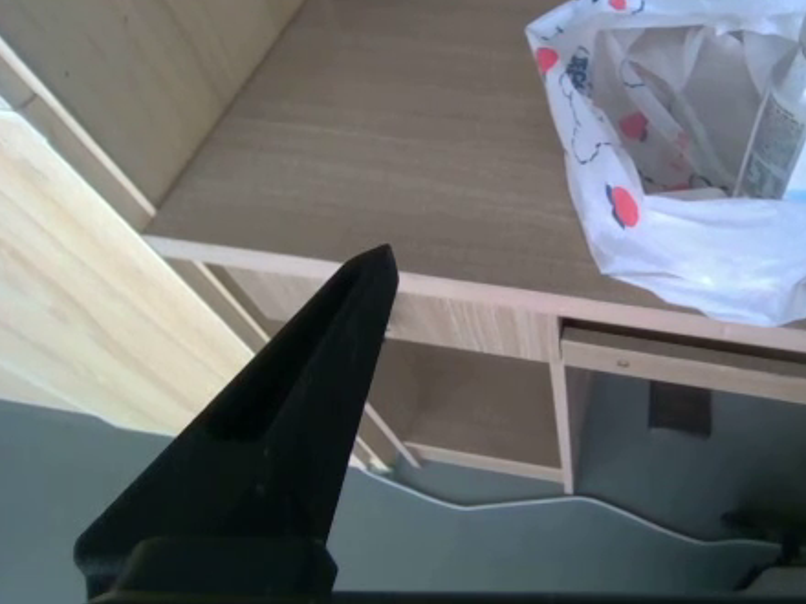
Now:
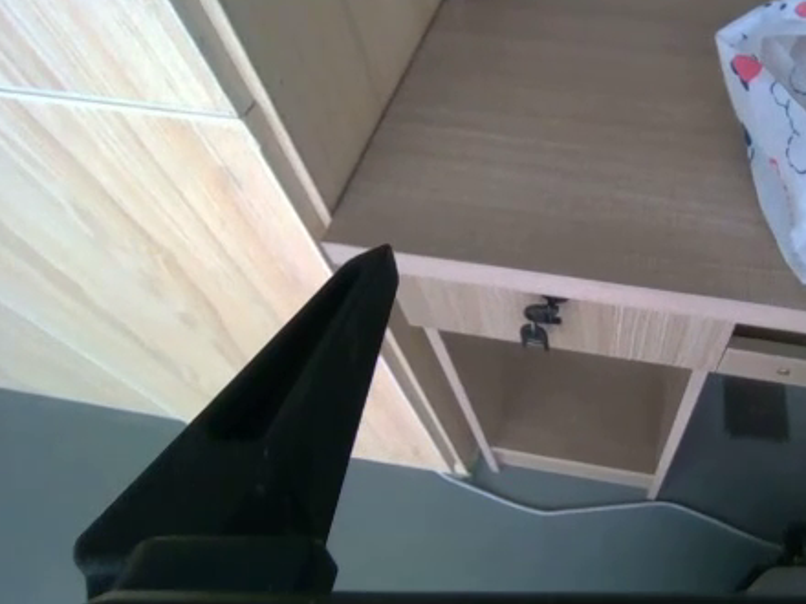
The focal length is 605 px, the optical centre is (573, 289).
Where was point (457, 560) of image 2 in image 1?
[371, 555]
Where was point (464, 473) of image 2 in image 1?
[384, 468]
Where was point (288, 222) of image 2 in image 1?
[106, 215]
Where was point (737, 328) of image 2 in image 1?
[563, 321]
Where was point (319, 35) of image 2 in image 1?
[122, 30]
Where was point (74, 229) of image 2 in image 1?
out of view
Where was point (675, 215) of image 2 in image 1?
[492, 207]
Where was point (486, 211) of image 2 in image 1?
[306, 204]
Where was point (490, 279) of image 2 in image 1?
[302, 270]
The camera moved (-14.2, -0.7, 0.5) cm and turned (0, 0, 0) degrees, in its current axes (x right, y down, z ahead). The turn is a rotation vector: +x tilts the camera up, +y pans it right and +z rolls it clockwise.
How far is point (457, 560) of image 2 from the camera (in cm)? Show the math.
Same point in image 1: (371, 555)
Lens distortion: small
With the camera's turn undone = (371, 555) rotated by (0, 0, 0) degrees = (371, 555)
Disparity in x = 371 - 457 = -86 px
Pixels from centre = 371 - 573 = -202 px
Depth = (focal length * move right - pixels from centre * move ahead) / disparity = (605 * (-14.2) - (-202) * 0.5) / (-86) = (-8591 - (-101)) / (-86) = -8490 / (-86) = 98.7 cm
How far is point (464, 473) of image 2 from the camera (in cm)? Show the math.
Same point in image 1: (384, 468)
Lens distortion: small
With the camera's turn undone = (384, 468) rotated by (0, 0, 0) degrees = (384, 468)
Disparity in x = 384 - 464 = -80 px
Pixels from centre = 384 - 573 = -189 px
Depth = (focal length * move right - pixels from centre * move ahead) / disparity = (605 * (-14.2) - (-189) * 0.5) / (-80) = (-8591 - (-94.5)) / (-80) = -8496.5 / (-80) = 106.2 cm
